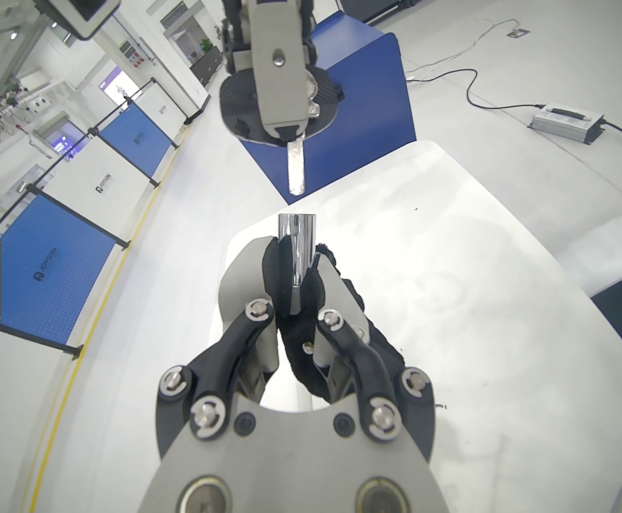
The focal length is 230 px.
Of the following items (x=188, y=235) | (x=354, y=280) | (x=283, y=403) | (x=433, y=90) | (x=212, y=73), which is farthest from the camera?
(x=212, y=73)

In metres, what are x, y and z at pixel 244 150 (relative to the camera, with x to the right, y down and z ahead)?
(-0.644, -1.328, 2.778)

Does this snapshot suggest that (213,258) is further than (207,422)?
Yes

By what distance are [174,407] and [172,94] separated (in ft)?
22.823

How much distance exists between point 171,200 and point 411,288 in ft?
11.583

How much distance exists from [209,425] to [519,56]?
245.6 centimetres

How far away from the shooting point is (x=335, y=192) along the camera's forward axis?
1.928 feet

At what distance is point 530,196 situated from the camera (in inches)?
35.97

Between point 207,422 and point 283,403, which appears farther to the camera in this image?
point 283,403

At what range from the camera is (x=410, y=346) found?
0.323 metres

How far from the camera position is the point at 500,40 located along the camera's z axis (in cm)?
156.5

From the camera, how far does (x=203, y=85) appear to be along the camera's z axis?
20.135 ft

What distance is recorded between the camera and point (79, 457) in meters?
1.413

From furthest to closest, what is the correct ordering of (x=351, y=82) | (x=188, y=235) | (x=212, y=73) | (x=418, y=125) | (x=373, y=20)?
1. (x=212, y=73)
2. (x=373, y=20)
3. (x=188, y=235)
4. (x=418, y=125)
5. (x=351, y=82)

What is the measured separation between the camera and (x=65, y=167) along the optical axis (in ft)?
8.816

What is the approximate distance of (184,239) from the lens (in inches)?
90.84

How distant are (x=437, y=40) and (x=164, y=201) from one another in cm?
374.0

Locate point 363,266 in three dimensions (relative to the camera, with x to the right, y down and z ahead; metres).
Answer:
(0.122, 0.012, 0.432)

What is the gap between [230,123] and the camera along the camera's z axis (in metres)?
0.116

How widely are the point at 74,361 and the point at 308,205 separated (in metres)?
2.982

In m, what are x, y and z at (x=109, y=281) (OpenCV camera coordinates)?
(-2.328, 0.260, 2.770)

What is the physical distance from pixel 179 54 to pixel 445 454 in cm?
763.9

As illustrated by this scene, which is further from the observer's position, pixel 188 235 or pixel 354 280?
pixel 188 235
